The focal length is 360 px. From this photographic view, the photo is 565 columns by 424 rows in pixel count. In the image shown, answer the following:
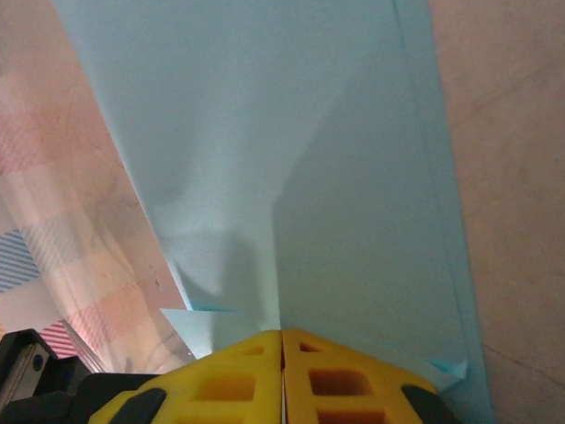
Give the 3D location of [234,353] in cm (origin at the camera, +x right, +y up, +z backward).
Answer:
(-1.0, -3.0, -7.7)

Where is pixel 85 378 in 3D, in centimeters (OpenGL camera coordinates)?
(-6.6, -5.6, -11.9)

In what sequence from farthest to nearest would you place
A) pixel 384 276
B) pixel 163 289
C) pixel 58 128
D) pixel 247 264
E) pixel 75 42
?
pixel 58 128 → pixel 163 289 → pixel 75 42 → pixel 247 264 → pixel 384 276

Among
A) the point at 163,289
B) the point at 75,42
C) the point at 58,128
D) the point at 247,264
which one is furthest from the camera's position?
the point at 58,128

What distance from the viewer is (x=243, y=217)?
8.5 centimetres

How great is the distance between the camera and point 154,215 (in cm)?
12.3

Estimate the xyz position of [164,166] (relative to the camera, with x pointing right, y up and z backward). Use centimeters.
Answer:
(-3.4, 1.3, -10.4)

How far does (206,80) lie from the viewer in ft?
0.250

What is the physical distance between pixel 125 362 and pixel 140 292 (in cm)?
15.3

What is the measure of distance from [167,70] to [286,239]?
4.9 centimetres

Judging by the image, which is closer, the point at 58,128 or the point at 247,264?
the point at 247,264

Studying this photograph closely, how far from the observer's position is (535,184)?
0.042 meters

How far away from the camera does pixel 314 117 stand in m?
0.060

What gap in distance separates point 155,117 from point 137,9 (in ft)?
0.084

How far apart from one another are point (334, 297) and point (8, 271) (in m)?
0.676

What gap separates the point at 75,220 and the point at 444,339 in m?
0.226

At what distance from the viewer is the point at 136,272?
17.0 cm

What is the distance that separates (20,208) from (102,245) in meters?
0.293

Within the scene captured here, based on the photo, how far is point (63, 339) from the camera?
0.631 meters

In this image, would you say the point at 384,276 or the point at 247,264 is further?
the point at 247,264

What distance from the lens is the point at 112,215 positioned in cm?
16.2

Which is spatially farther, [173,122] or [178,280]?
[178,280]

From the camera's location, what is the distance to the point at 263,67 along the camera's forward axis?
0.063 m
